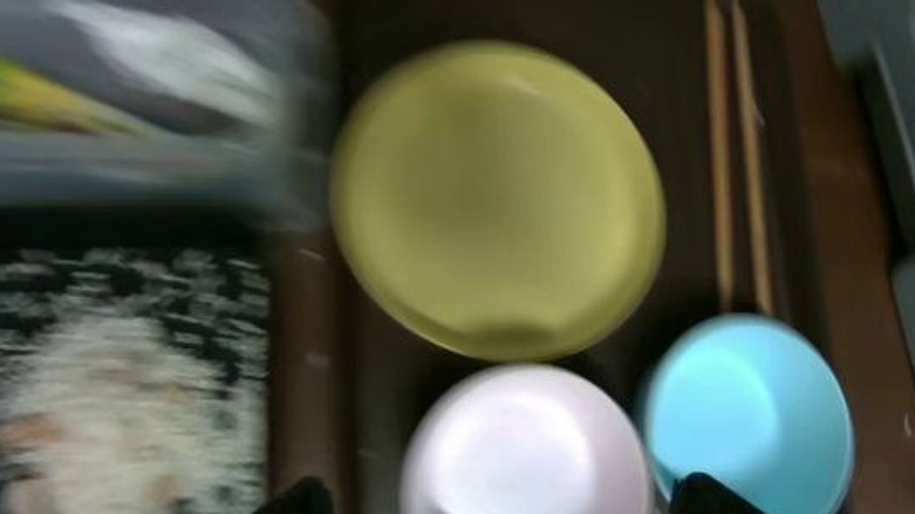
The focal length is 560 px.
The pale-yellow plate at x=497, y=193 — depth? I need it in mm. 330 millimeters
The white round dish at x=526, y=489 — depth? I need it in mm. 307 millimeters
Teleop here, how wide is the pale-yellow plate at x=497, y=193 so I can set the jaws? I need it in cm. 18.9 centimeters
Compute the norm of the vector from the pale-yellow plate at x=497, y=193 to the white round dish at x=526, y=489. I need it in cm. 17.1 centimeters
